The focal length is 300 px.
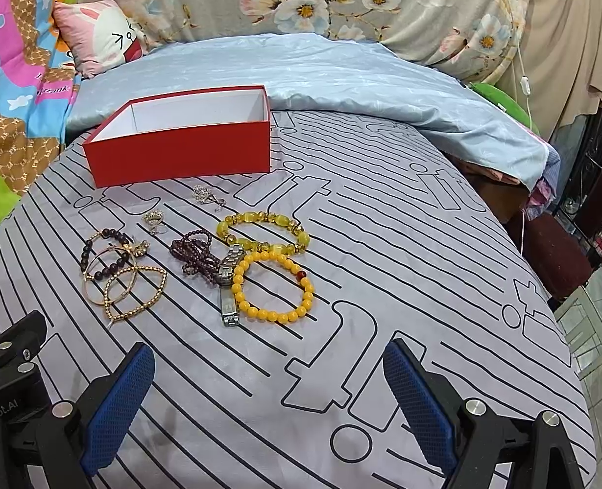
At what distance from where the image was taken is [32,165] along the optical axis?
0.398 meters

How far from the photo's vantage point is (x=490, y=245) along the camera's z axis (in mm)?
295

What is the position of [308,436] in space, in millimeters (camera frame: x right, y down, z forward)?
(7, 114, 156)

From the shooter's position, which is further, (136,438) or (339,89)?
(339,89)

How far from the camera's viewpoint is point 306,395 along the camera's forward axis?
17.6cm

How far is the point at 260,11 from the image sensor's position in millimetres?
965

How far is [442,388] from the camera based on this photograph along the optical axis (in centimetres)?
7.9

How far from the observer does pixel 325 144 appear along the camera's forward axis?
425 mm

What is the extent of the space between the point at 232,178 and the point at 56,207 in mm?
234

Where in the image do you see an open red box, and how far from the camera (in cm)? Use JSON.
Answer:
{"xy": [182, 150], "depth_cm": 31.7}

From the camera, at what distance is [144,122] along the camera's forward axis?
0.444 meters

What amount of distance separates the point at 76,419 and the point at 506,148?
0.796m

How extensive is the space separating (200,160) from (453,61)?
126.4 cm

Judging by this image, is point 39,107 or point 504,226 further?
point 504,226

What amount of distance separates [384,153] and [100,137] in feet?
1.309

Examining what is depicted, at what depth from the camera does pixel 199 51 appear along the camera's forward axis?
2.964 ft

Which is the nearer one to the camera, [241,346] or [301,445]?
[301,445]

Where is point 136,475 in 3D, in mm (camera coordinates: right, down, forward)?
(-94, 136, 120)
